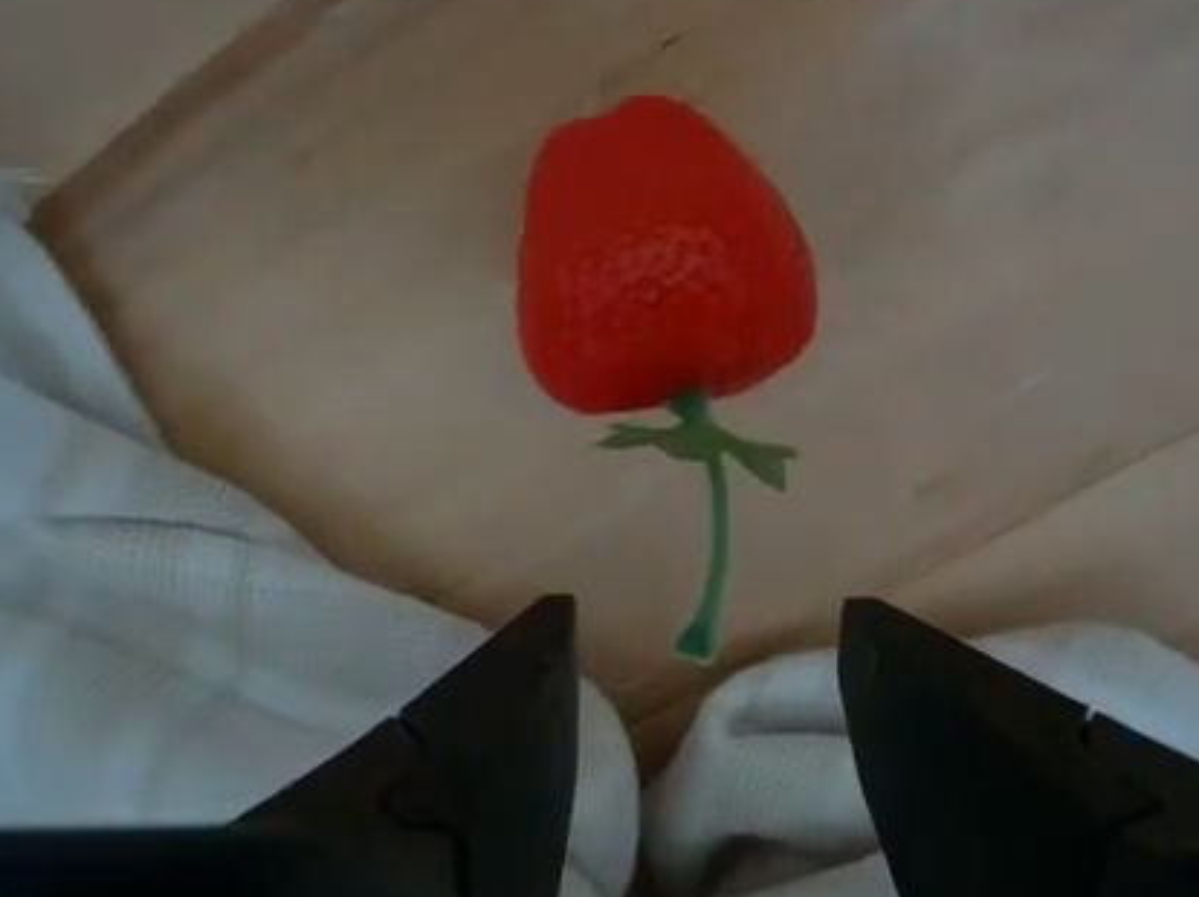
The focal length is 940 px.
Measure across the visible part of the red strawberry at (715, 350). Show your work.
True size ≈ 3.2 cm
Edges: (594, 415), (814, 298)
Size in the image = √((814 − 594)² + (415 − 298)²) = 249 px
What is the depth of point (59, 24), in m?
0.121
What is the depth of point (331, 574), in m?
0.153
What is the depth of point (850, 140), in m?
0.137
